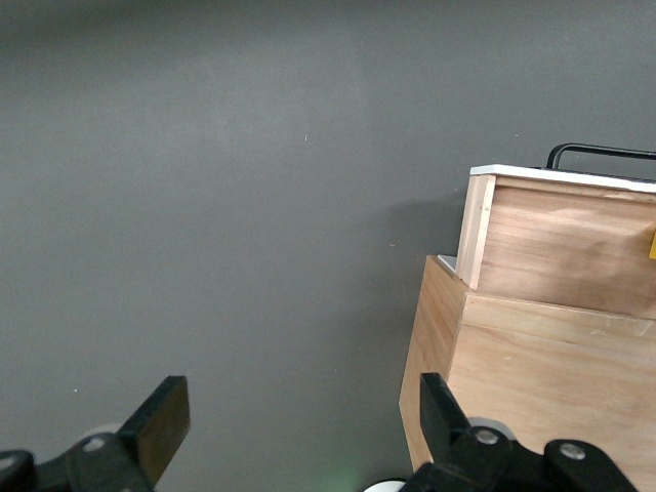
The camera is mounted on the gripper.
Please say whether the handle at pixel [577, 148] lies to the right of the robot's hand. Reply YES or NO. YES
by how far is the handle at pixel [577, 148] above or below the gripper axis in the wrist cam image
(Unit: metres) I'd say 0.149 m up.
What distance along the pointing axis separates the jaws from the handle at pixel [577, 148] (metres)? Close to 0.273 m.
